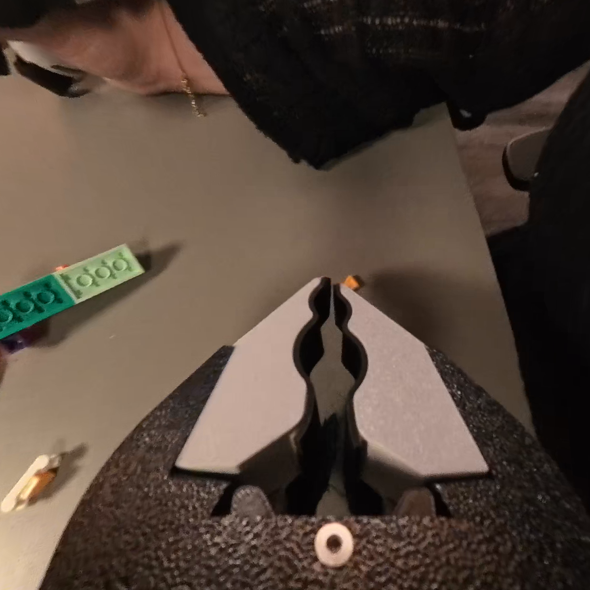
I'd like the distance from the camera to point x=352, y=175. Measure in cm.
roughly 20.7 centimetres

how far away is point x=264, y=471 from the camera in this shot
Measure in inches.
roughly 2.6 inches

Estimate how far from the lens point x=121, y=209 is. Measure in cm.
roughly 20.6 centimetres

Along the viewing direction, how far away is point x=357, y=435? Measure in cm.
roughly 6.8 centimetres

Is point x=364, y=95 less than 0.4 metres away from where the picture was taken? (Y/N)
Y

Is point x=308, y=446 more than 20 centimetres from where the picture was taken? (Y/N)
N

